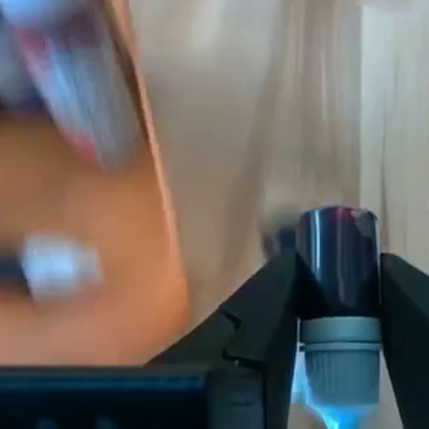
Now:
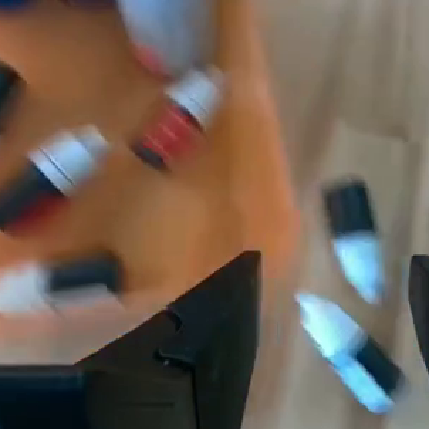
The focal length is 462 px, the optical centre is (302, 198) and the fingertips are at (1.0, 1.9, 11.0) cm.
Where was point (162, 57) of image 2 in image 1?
[92, 143]
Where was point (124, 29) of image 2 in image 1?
[57, 128]
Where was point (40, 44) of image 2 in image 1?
out of view
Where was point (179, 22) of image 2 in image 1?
[95, 103]
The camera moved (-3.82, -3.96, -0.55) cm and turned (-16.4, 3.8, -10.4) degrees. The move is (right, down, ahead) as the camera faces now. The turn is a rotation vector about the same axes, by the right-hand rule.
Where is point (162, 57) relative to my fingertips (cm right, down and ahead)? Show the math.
Match in image 1: (92, 143)
Lens distortion: small
With the camera's turn undone = (92, 143) rotated by (16.4, -3.8, 10.4) degrees = (60, -51)
Disparity in y = -51 - 57 = -108 px
Pixels from centre = -51 - 198 = -249 px
Depth = (focal length · move down - pixels from centre · move ahead) / disparity = (462 · (-3.96) - (-249) · (-0.55)) / (-108) = (-1829.52 - 136.95) / (-108) = -1966.47 / (-108) = 18.2 cm
Right of the camera = (x - centre x) · depth / focal length = (162 - 302) · 18.2 / 462 = -5.5 cm
Down from the camera = (y - centre y) · depth / focal length = (57 - 198) · 18.2 / 462 = -5.6 cm
Offset = (right, down, depth) - fingertips = (-5.5, -5.6, 18.2) - (1.0, 1.9, 11.0) = (-6.5, -7.5, 7.2) cm
Would closing now pinch that exact spot? no
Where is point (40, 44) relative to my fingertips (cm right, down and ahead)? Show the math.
Match in image 1: out of view, so can't triangulate
Depth by eye ≈ 19.5 cm
Right of the camera ≈ -11.2 cm
Down from the camera ≈ -6.6 cm
Offset = (right, down, depth) - fingertips = (-11.2, -6.6, 19.5) - (1.0, 1.9, 11.0) = (-12.2, -8.5, 8.5) cm
Would closing now pinch that exact spot? no
